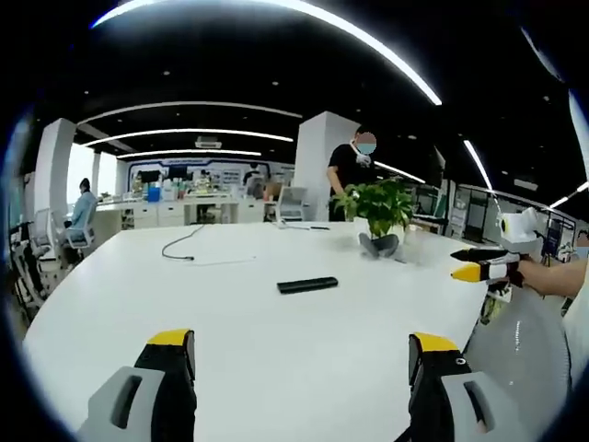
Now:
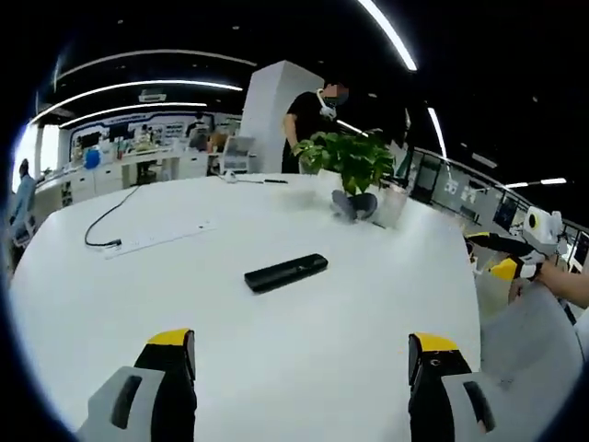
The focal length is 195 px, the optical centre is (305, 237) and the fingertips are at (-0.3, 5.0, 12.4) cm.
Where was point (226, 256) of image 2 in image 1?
[268, 276]
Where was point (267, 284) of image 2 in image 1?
[292, 290]
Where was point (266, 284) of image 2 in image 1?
[292, 289]
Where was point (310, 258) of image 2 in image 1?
[328, 278]
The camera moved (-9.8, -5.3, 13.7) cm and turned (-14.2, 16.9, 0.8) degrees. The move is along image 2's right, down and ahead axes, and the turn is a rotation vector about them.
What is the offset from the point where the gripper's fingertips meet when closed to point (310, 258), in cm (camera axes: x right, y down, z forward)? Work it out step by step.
In image 1: (328, 278)
Lens distortion: small
Corrected for the turn = (328, 278) rotated by (14.2, -16.9, -0.8) degrees = (270, 229)
Shift in x = 270 - 310 = -40 px
Pixels from centre = 270 - 305 = -35 px
Depth = (focal length * move right - pixels from centre * move ahead) / shift = (195 * (-9.8) - (-35) * 13.7) / (-40) = (-1911 - (-479.5)) / (-40) = -1431.5 / (-40) = 35.8 cm
Right of the camera = (x - centre x) * depth / focal length = (310 - 305) * 35.8 / 195 = 0.9 cm
Down from the camera = (y - centre y) * depth / focal length = (258 - 237) * 35.8 / 195 = 3.9 cm
From the fingertips = (right, down, depth) - fingertips = (0.9, 3.9, 35.8) - (-0.3, 5.0, 12.4) = (1.2, -1.1, 23.4) cm
If I closed now, would that point be between the fingertips? no
